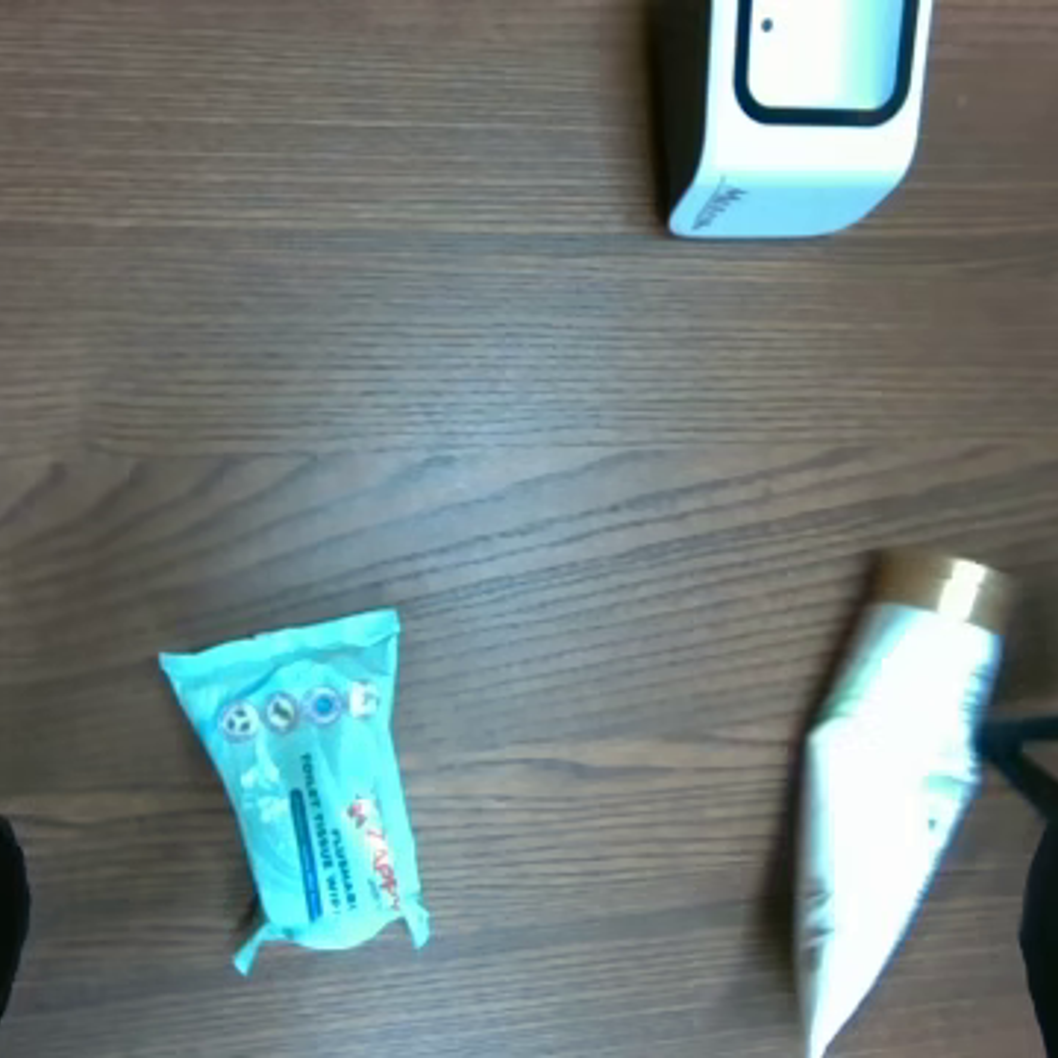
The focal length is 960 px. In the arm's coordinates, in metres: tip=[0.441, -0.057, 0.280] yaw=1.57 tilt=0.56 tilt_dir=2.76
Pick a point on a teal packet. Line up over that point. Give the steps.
Teal packet: pixel (286, 692)
Where the gripper would land: (344, 662)
Gap right in the picture ≈ -0.021 m
Gap up in the picture ≈ -0.010 m
Picture right, in the arm's axes = (cos(yaw), sin(yaw)) = (cos(1.57), sin(1.57)) = (0.001, 1.000)
Picture up, in the arm's axes = (-sin(yaw), cos(yaw)) = (-1.000, 0.001)
Move = gap right × picture right + gap up × picture up = -0.021 × (0.001, 1.000) + (-0.010) × (-1.000, 0.001) = (0.010, -0.021) m
New position = tip + move = (0.441, -0.057) + (0.010, -0.021) = (0.451, -0.078) m
Length of the move = √(0.010² + (-0.021)²) = 0.023 m
Lined up before the move (within 0.02 m)? 0.023 ≥ 0.02, so no
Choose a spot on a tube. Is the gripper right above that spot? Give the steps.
Tube: pixel (894, 768)
Where the gripper would land: (344, 662)
Gap right in the picture ≈ 0.224 m
Gap up in the picture ≈ -0.044 m
Picture right, in the arm's axes = (cos(yaw), sin(yaw)) = (cos(1.57), sin(1.57)) = (0.001, 1.000)
Picture up, in the arm's axes = (-sin(yaw), cos(yaw)) = (-1.000, 0.001)
Move = gap right × picture right + gap up × picture up = 0.224 × (0.001, 1.000) + (-0.044) × (-1.000, 0.001) = (0.044, 0.224) m
New position = tip + move = (0.441, -0.057) + (0.044, 0.224) = (0.485, 0.167) m
Length of the move = √(0.044² + 0.224²) = 0.228 m
Lined up (within 0.02 m)? 0.228 ≥ 0.02, so no
